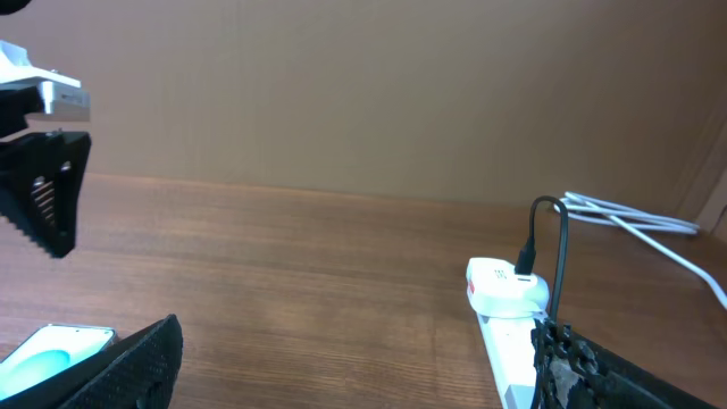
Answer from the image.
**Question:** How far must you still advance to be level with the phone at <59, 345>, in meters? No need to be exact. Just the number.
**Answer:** 0.15

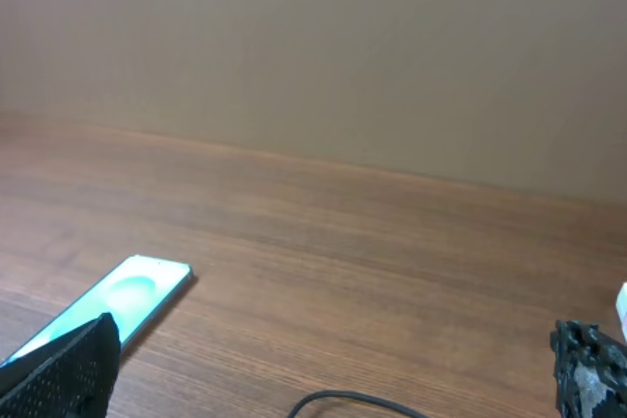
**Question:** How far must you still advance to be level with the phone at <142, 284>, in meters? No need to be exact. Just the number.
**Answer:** 0.24

